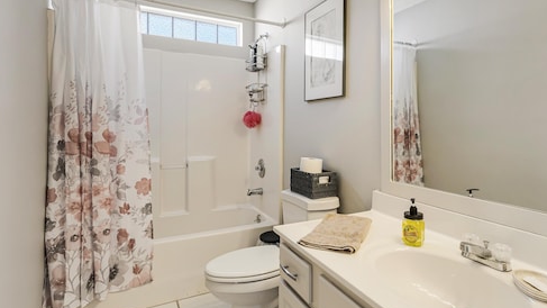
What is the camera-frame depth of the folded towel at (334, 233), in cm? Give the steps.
Opposite edges: (298, 240), (360, 248)
Physical size across the view: about 22.3 cm
Apparent size = sqrt((360 - 298)^2 + (248 - 240)^2) = 63 px
Focal length: about 300 px
Distance = focal length * physical size / apparent size = 300 * 22.3 / 63 = 106.2 cm
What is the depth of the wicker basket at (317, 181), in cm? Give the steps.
Opposite edges: (289, 182), (339, 186)
Physical size across the view: about 28.5 cm
Apparent size = sqrt((339 - 289)^2 + (186 - 182)^2) = 50 px
Distance = focal length * physical size / apparent size = 300 * 28.5 / 50 = 171.0 cm
